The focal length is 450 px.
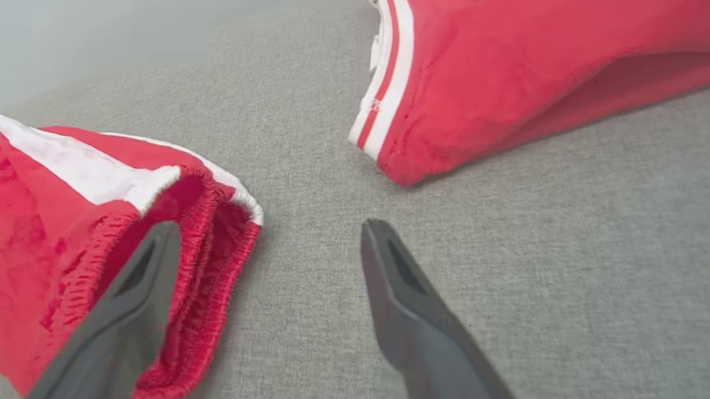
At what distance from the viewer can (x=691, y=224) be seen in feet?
0.499

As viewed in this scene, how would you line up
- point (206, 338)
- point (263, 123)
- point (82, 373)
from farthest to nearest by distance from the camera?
point (263, 123)
point (206, 338)
point (82, 373)

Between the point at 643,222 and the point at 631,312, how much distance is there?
30mm

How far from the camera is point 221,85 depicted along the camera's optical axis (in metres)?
0.313

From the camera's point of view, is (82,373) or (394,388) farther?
(394,388)

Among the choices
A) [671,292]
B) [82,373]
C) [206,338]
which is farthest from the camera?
[206,338]

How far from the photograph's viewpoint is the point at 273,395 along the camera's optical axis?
0.165 m

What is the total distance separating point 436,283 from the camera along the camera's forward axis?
16.7 centimetres

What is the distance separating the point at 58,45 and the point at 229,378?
833mm

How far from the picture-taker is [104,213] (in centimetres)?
15.0

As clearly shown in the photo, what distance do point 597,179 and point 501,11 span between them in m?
0.079

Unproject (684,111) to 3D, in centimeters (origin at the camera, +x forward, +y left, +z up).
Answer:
(17.4, -11.2, 3.0)

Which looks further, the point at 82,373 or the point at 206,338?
the point at 206,338

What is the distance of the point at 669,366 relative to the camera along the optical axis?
13.4 centimetres

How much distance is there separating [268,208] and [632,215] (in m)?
0.141

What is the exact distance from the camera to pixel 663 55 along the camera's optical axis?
0.177m

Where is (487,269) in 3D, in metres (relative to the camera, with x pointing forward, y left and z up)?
(0.166, -0.044, -0.024)

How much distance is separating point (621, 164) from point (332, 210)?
0.347ft

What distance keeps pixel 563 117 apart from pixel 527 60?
27mm

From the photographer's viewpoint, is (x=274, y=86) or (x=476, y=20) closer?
(x=476, y=20)

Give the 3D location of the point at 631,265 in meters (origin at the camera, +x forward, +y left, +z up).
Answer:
(0.152, -0.082, -0.020)

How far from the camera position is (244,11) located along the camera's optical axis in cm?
66.9

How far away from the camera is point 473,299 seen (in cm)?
16.1
